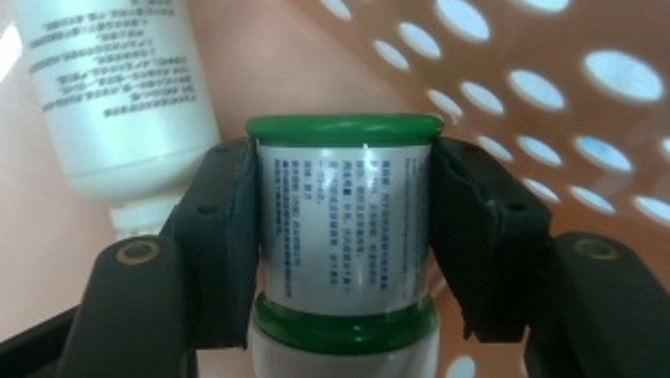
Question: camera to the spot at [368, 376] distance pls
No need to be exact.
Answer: 9 centimeters from the camera.

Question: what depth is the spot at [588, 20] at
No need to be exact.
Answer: Depth: 5 centimeters.

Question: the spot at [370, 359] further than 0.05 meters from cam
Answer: yes

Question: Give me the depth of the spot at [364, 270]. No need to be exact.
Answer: Its depth is about 9 centimeters.

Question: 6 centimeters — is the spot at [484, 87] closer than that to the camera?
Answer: no

